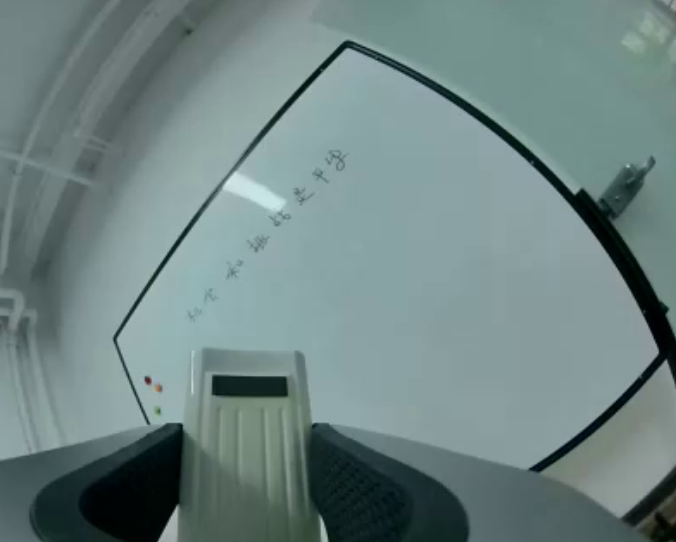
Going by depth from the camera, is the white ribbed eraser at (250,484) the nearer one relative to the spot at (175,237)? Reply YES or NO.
YES
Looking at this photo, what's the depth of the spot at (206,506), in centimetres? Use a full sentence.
The spot at (206,506) appears at a camera distance of 6.0 cm.
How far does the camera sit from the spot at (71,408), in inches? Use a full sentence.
The spot at (71,408) sits 45.0 in from the camera.
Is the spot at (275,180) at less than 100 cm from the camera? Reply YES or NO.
YES
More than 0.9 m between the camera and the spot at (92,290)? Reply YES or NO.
YES
